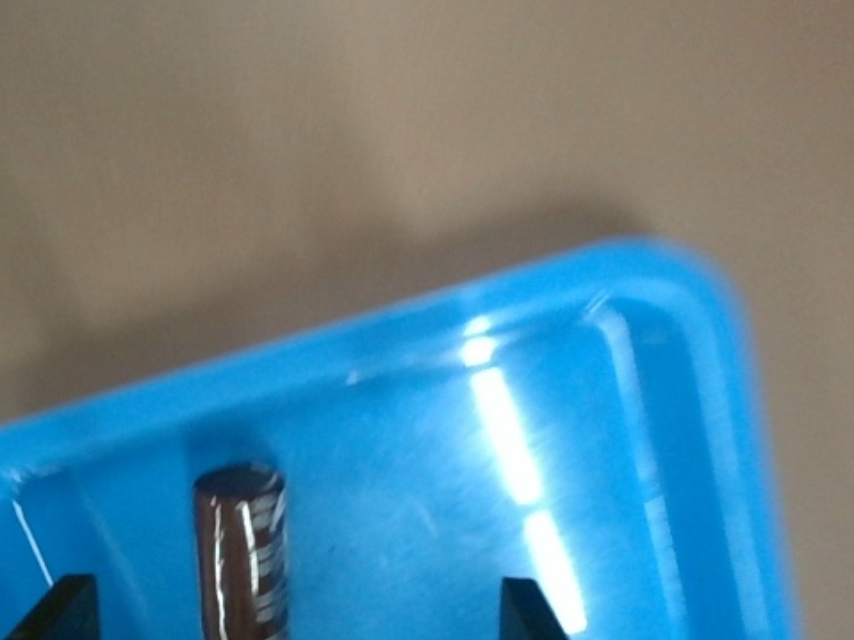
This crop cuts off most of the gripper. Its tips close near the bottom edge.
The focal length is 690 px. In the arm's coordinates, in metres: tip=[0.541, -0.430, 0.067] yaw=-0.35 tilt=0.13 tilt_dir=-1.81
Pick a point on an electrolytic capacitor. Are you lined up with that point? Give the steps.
Electrolytic capacitor: pixel (241, 566)
Where the gripper would land: (308, 492)
Gap right in the picture ≈ -0.021 m
Gap up in the picture ≈ -0.013 m
Picture right, in the arm's axes = (cos(yaw), sin(yaw)) = (cos(-0.35), sin(-0.35)) = (0.939, -0.343)
Picture up, in the arm's axes = (-sin(yaw), cos(yaw)) = (0.343, 0.939)
Move = gap right × picture right + gap up × picture up = -0.021 × (0.939, -0.343) + (-0.013) × (0.343, 0.939) = (-0.024, -0.005) m
New position = tip + move = (0.541, -0.430) + (-0.024, -0.005) = (0.517, -0.435) m
Distance to move = √((-0.024)² + (-0.005)²) = 0.025 m
Lined up (within 0.02 m)? 0.025 ≥ 0.02, so no
